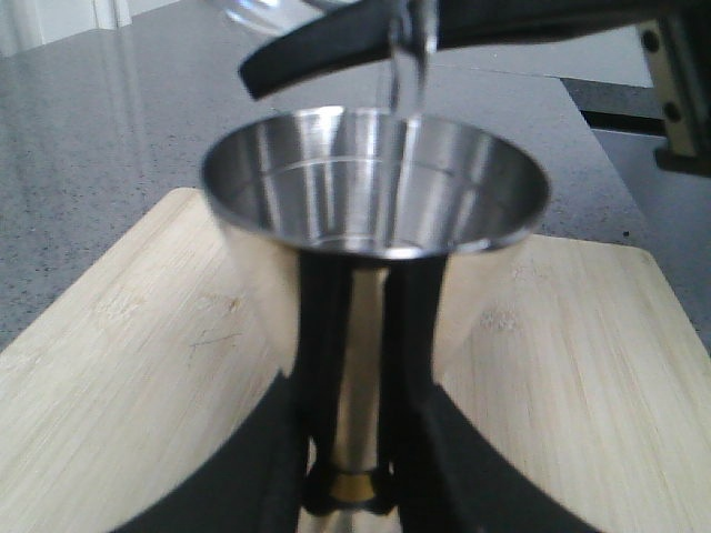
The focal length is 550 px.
Q1. Estimate the distance from the camera to the spot at pixel (320, 418). (Unit: cm) Reply in plain English.
A1. Estimated at 8.6 cm.

Q2. Need depth of the spot at pixel (406, 354) from the camera. (Unit: cm) Reply in plain English.
A2. I'd say 7.2 cm.

Q3. Looking at this photo, what's the depth of the spot at pixel (107, 32) (cm)? Reply in plain English.
A3. Its depth is about 73.2 cm.

Q4. How far is the spot at pixel (111, 17) from where the picture was taken (cm)? Reply in plain English.
A4. It's about 76.0 cm away.

